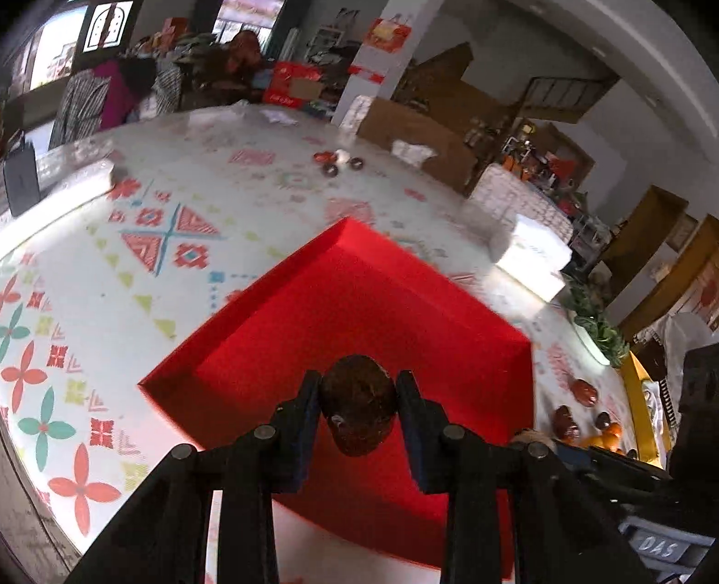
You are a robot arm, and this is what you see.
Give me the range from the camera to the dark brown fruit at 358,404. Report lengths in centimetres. 10.4 cm.
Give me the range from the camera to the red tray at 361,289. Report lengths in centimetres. 25.4 cm.
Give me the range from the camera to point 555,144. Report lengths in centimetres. 327.6 cm.
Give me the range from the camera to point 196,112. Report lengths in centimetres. 47.6 cm.
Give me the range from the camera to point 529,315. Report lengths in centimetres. 37.4 cm.
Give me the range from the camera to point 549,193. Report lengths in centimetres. 235.9 cm.
